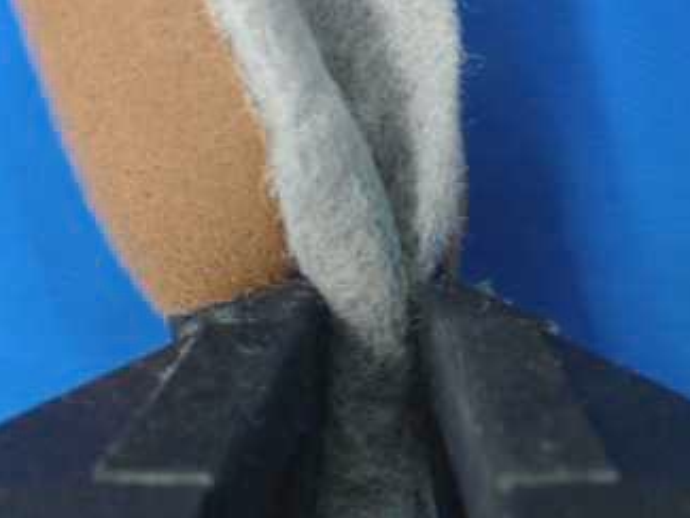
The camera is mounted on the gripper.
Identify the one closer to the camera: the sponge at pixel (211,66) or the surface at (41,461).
The surface at (41,461)

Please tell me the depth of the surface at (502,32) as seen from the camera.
Approximately 0.195 m

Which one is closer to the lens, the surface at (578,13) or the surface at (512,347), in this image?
The surface at (512,347)

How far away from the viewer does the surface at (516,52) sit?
Approximately 0.194 m

